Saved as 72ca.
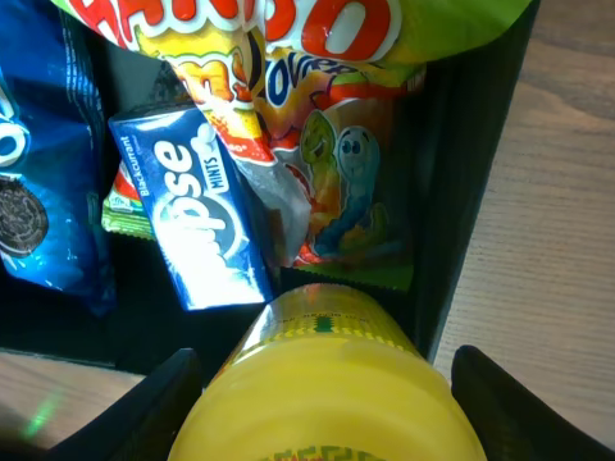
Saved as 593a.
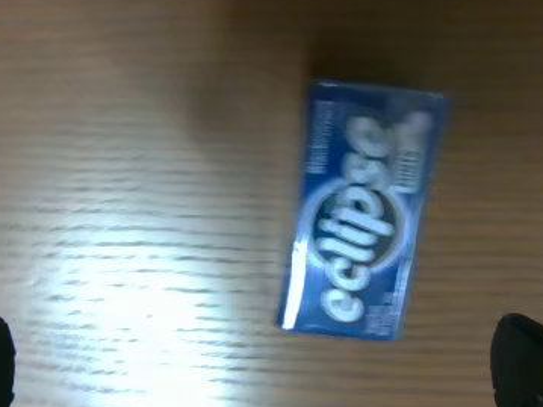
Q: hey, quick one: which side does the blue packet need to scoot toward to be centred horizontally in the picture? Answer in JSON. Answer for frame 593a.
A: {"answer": "left"}
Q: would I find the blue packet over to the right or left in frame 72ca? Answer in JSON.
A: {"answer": "left"}
